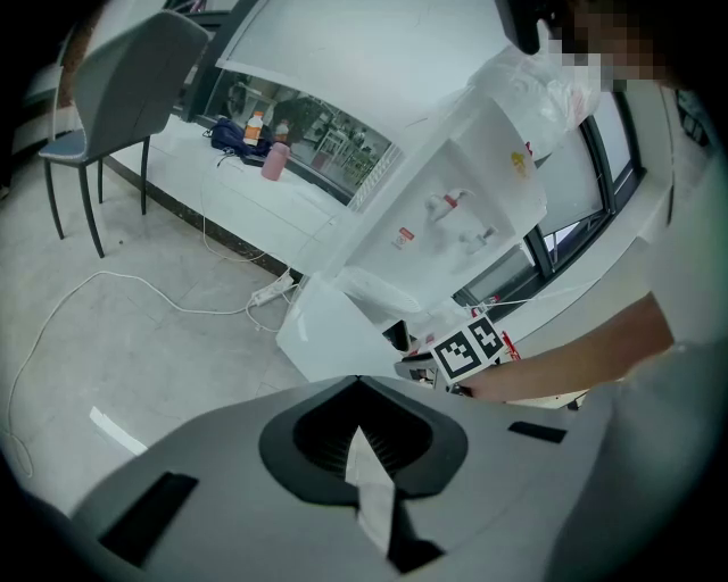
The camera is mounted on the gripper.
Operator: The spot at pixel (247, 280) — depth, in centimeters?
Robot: It's 67.7 centimeters away.
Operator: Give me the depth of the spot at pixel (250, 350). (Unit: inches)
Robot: Roughly 20.7 inches.
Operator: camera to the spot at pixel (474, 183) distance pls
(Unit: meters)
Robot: Roughly 0.223 meters.
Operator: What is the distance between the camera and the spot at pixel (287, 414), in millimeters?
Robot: The camera is 55 millimeters from the spot at pixel (287, 414).
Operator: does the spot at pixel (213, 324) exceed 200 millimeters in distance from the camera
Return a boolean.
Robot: true
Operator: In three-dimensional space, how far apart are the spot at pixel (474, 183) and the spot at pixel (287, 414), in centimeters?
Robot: Roughly 35.2 centimeters in a straight line.
